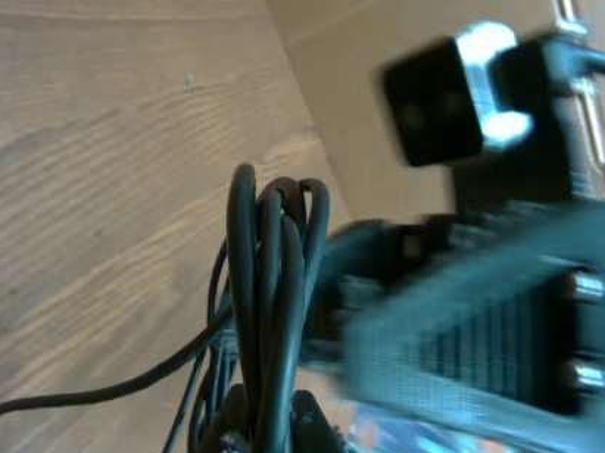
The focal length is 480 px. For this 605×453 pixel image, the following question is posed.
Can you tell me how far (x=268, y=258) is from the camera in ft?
0.330

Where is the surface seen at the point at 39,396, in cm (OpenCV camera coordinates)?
(-18.5, 11.9, 32.2)

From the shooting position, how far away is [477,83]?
0.522 feet

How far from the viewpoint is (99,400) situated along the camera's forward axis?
35.7 centimetres

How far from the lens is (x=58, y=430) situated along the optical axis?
12.91 inches

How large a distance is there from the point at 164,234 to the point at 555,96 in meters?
0.396

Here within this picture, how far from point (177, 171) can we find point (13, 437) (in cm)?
30.5

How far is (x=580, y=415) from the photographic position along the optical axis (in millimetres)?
115

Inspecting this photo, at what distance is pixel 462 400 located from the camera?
4.14 inches

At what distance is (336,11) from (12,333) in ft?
2.480

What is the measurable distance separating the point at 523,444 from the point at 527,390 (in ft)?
0.041

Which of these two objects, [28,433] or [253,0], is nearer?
[28,433]

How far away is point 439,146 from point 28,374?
0.310 m

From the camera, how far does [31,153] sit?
0.368 metres

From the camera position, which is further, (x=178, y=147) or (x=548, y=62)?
(x=178, y=147)

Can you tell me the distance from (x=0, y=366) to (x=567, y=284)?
334mm

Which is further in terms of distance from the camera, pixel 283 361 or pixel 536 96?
pixel 536 96

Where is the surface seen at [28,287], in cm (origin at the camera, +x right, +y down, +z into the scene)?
(-20.0, 4.5, 33.7)

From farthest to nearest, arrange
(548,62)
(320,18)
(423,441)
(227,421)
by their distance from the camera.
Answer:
(423,441) > (320,18) > (548,62) > (227,421)

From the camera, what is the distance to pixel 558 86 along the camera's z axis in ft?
0.508

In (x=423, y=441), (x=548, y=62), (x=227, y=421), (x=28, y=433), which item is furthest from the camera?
(x=423, y=441)

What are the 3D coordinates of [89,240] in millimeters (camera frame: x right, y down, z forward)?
(-180, 12, 395)

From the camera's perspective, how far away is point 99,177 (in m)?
0.424
